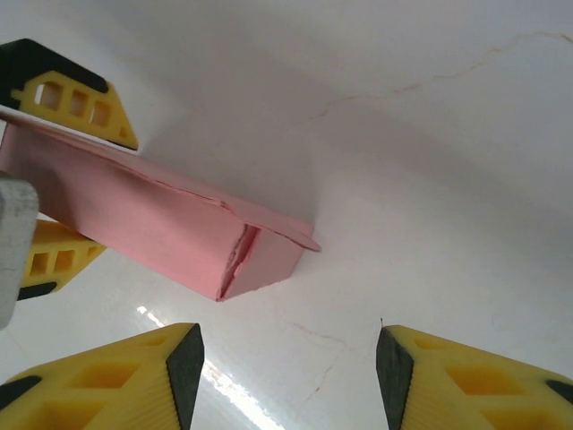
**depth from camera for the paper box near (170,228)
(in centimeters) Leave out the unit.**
14.3

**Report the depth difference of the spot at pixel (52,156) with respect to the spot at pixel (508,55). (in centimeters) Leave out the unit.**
-7.9

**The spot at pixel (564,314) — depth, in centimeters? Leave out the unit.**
20.4

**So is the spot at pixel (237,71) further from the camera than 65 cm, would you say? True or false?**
false

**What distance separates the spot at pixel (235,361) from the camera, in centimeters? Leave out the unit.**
24.5

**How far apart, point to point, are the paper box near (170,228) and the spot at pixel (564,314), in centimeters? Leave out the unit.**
22.5

